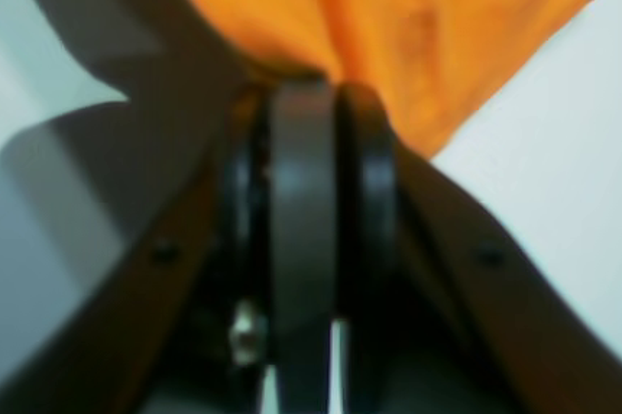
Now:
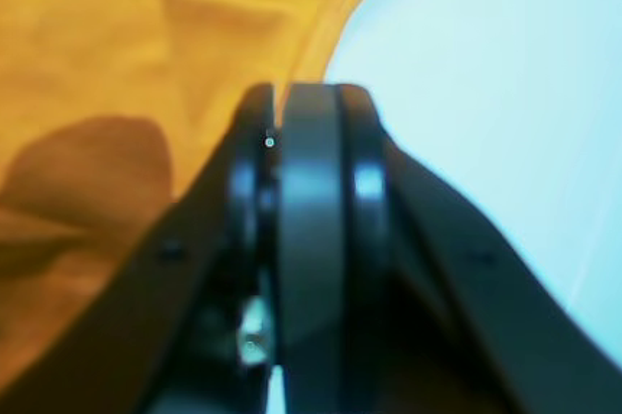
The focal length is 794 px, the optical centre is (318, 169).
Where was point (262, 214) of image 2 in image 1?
on the gripper
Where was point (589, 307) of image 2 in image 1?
out of view
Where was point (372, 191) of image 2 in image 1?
on the gripper
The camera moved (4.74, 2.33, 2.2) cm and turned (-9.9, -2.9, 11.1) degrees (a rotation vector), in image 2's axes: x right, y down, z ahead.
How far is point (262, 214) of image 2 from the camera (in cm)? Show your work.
Same point in image 1: it moves with the camera, so can't triangulate
Estimated depth ≈ 9.8 cm
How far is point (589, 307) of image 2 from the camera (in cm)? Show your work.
Same point in image 1: out of view, so can't triangulate
Estimated depth ≈ 41.0 cm
